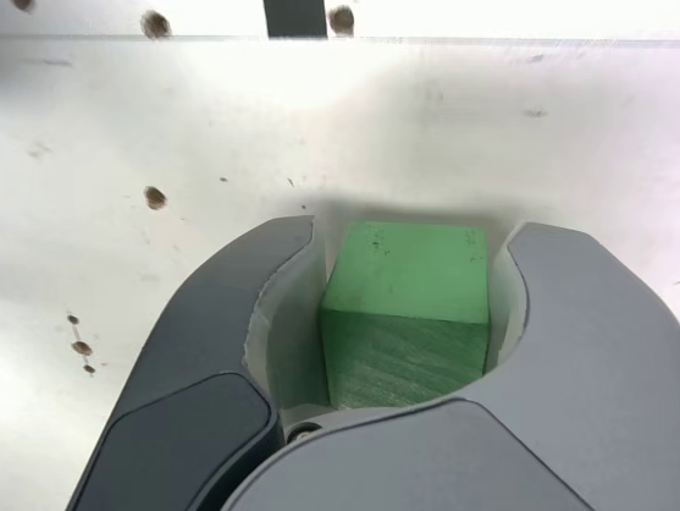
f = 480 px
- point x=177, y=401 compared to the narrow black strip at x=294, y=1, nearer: Point x=177, y=401
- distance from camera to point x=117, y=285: 0.23 m
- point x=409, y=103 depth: 0.16 m
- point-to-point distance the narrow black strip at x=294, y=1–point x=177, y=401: 0.13 m
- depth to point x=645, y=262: 0.17 m
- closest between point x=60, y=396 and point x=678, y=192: Point x=678, y=192
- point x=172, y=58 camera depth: 0.17 m
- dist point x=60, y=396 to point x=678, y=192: 0.33 m
